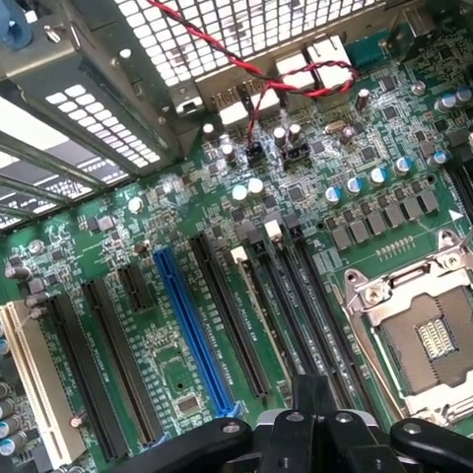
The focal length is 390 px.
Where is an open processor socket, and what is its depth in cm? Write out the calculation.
Pixel: (440, 334)
Edge pixels: (402, 268), (471, 414)
Size in pixels = sqrt((471 - 402)^2 + (414 - 268)^2) = 161 px
Physical size ≈ 8.4 cm
Depth = focal length * physical size / size in pixels = 390 * 8.4 / 161 = 20.3 cm
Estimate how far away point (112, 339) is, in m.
0.197
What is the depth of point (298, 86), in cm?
18.9
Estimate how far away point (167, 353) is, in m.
0.207
